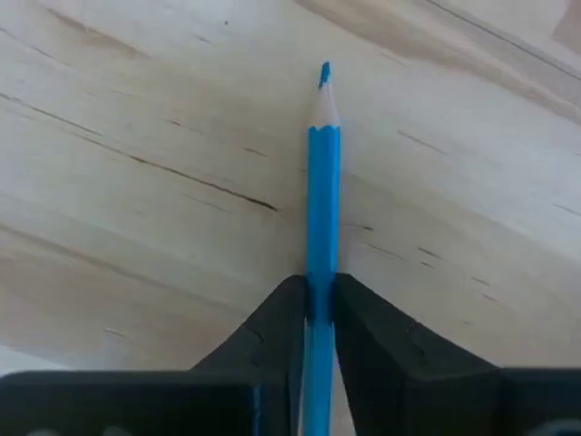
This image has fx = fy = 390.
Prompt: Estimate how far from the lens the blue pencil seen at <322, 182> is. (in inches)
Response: 3.5 in.

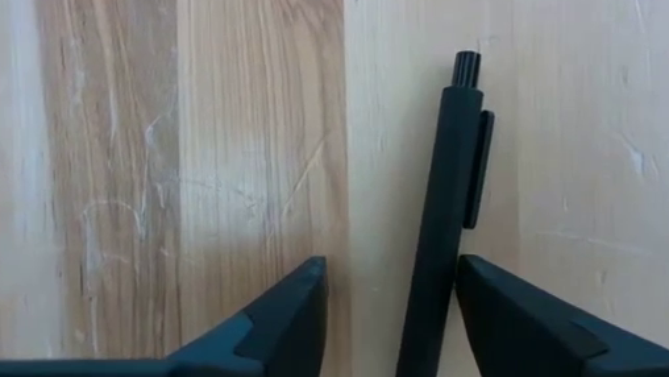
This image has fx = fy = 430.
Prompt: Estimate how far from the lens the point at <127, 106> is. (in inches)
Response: 4.3 in.

